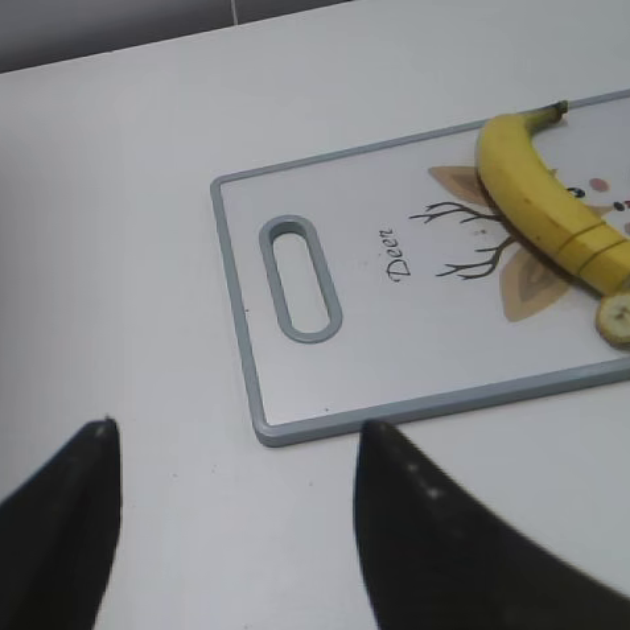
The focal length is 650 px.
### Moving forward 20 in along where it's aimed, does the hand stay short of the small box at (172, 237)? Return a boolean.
not in frame

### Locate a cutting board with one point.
(326, 383)

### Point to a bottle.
not in view

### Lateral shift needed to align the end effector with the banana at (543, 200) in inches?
7.3 right

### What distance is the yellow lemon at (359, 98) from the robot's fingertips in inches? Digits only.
can't see any yellow lemon

